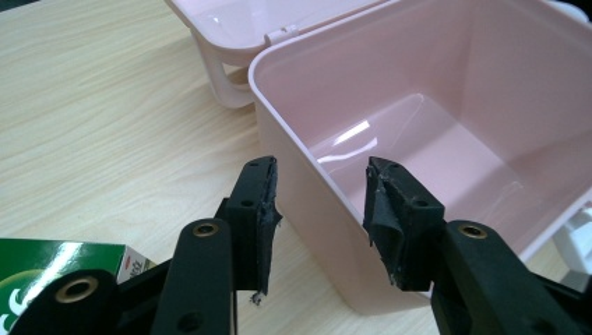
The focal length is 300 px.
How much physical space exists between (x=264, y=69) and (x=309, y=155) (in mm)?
83

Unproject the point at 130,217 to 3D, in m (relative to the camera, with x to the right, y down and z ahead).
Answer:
(-0.138, 0.041, 0.251)

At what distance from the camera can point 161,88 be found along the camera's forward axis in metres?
0.32

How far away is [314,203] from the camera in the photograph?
6.87 inches

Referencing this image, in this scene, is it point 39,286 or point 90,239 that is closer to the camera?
point 39,286

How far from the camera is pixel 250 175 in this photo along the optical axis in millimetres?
93

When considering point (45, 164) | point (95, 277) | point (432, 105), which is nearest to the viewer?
point (95, 277)

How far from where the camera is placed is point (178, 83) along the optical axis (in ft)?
1.07

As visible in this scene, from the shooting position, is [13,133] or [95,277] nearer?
[95,277]

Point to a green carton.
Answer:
(66, 268)

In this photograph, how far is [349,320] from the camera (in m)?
0.22

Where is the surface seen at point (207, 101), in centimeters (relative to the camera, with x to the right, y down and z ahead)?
(-9.2, -6.9, 31.5)

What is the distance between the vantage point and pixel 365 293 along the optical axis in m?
0.18

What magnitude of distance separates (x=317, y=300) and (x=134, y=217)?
0.16m

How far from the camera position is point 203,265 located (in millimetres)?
60

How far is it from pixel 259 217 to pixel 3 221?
0.935ft

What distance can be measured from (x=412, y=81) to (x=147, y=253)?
295 mm

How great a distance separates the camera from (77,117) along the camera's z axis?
0.978 ft
